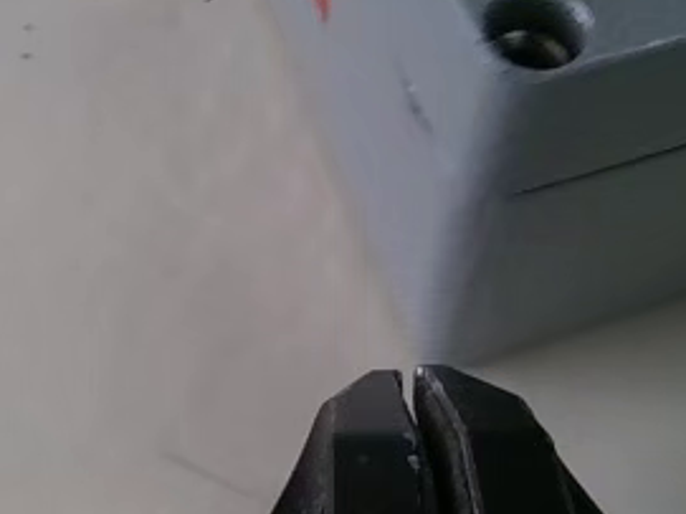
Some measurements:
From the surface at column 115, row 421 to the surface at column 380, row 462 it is 5.2 centimetres.
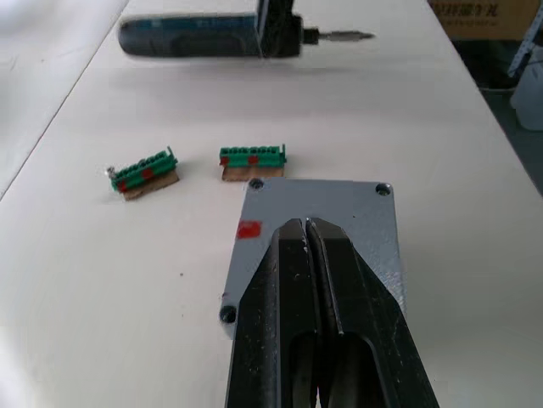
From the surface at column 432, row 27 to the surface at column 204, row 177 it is 30.9 centimetres.
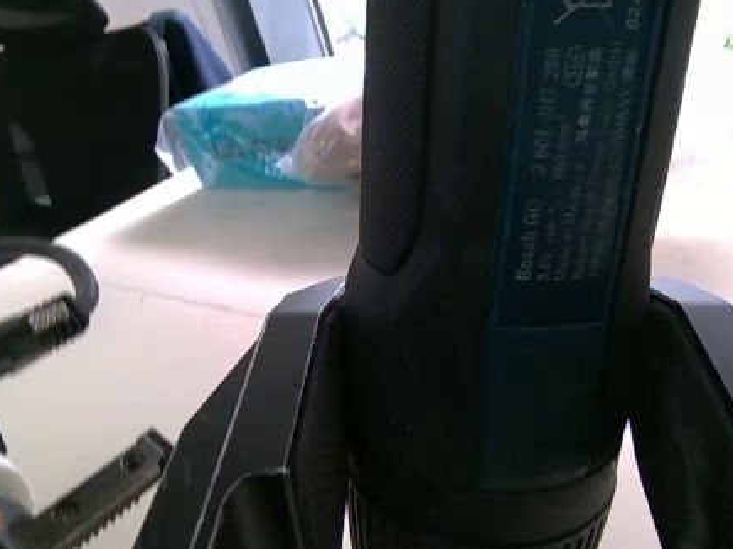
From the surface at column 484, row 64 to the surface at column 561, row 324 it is 2.8 centimetres.
